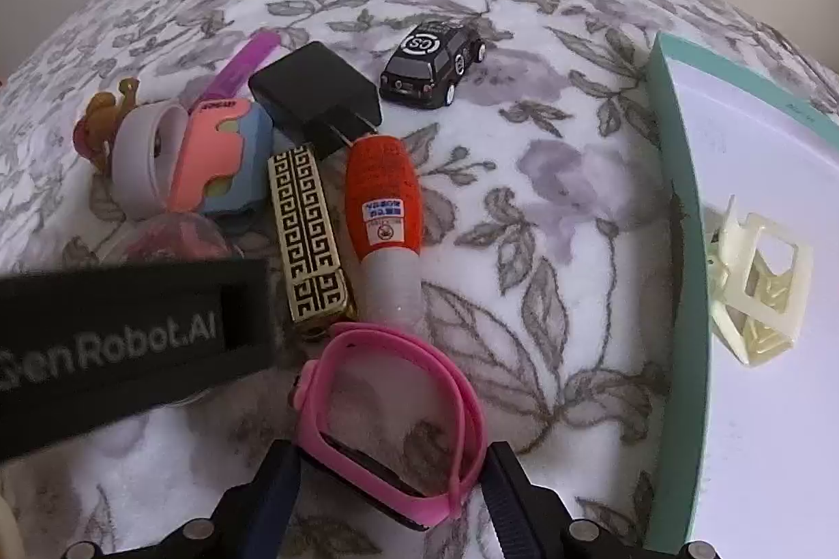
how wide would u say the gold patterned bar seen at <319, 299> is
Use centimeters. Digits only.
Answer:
1.9
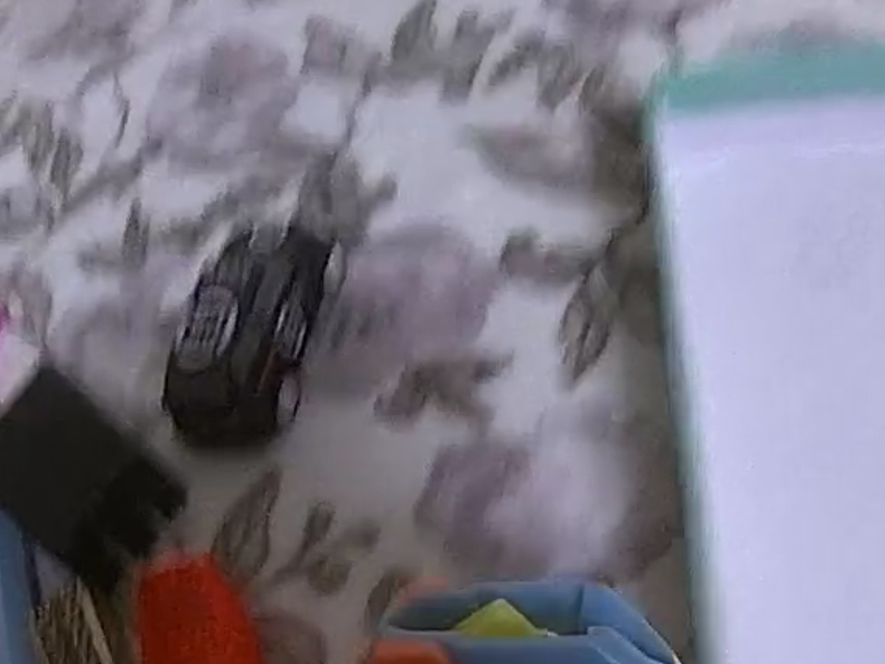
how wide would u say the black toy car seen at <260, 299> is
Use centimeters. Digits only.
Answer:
3.3
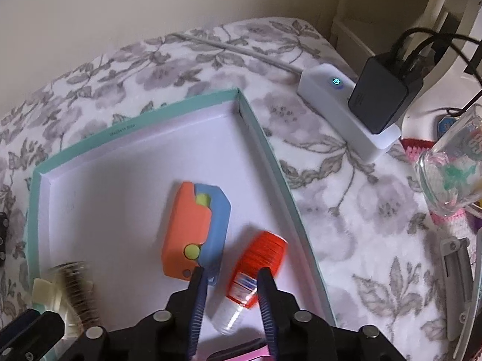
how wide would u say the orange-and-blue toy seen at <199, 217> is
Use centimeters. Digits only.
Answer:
4.0
